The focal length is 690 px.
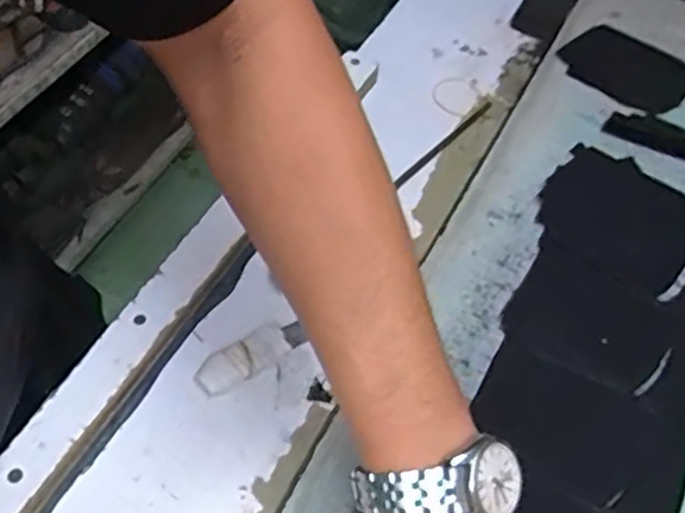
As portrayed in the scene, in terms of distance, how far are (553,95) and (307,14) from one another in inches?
15.29

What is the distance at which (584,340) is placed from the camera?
0.464 metres

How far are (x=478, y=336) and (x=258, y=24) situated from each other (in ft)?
0.865

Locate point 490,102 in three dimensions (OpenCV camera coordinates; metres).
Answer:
(0.139, -0.145, 0.654)

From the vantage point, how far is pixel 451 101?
0.661 meters

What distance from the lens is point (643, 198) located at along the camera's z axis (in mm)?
550

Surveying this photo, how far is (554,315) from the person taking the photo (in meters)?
0.479

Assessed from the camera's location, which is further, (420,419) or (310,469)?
(310,469)

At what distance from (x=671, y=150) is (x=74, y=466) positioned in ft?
1.687

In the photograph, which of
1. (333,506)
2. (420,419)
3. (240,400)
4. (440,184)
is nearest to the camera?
(420,419)

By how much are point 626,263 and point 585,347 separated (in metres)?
0.091

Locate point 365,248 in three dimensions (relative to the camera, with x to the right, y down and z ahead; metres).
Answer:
(0.011, -0.004, 0.318)

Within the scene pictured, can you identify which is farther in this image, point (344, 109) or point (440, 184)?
point (440, 184)

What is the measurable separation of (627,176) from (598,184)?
1.14 inches

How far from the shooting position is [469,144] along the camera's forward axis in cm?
62.0

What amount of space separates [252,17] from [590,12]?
52.5 cm

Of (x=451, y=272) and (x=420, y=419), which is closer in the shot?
(x=420, y=419)

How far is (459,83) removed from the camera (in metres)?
0.673

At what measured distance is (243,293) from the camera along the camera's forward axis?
0.502 metres

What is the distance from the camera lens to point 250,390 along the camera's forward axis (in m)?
0.467

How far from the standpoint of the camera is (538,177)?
0.554m

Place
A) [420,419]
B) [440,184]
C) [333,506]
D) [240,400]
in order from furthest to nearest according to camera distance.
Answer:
[440,184], [240,400], [333,506], [420,419]

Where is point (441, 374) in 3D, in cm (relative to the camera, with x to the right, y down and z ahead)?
(4.6, 5.5, 32.5)
